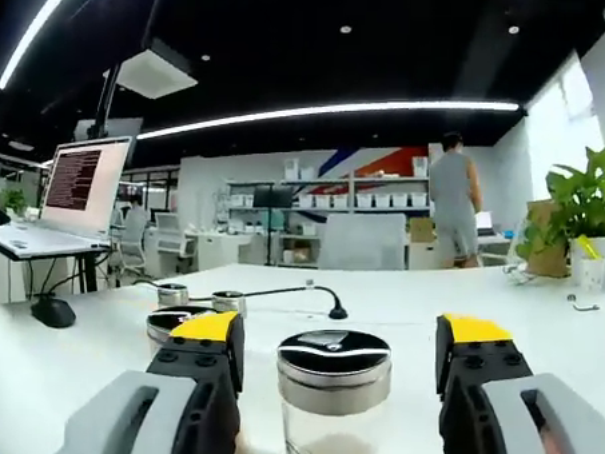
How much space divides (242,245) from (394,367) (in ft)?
12.742

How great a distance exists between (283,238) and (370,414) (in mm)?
5082

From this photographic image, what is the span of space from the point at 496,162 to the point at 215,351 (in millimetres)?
5699

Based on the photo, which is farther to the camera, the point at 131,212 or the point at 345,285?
the point at 131,212

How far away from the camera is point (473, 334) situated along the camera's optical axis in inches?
3.13

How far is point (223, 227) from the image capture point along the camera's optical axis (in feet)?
16.997

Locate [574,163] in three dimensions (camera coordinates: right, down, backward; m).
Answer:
(2.975, -0.591, -1.951)

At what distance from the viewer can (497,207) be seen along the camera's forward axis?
420.6 cm

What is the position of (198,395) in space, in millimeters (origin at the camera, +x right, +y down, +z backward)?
(-27, 43, -58)

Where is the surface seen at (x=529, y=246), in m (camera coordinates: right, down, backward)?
(0.633, 0.079, -0.608)

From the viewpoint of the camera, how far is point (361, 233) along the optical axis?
154.9 centimetres

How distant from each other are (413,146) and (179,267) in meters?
4.572

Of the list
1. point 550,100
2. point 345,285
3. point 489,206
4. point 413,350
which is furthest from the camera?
point 489,206

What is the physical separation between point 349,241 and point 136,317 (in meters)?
1.264

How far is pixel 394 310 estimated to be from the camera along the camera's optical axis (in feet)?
1.827

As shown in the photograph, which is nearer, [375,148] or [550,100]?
[550,100]

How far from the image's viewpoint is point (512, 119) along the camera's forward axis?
3.377 m

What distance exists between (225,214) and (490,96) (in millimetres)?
4913

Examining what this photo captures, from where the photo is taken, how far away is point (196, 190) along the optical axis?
17.359 ft

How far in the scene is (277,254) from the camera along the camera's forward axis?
5.126m

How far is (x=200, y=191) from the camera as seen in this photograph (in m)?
5.285

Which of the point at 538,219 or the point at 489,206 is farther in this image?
the point at 489,206

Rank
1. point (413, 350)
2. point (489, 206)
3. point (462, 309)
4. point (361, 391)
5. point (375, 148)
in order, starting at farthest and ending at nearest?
point (375, 148) > point (489, 206) > point (462, 309) > point (413, 350) > point (361, 391)
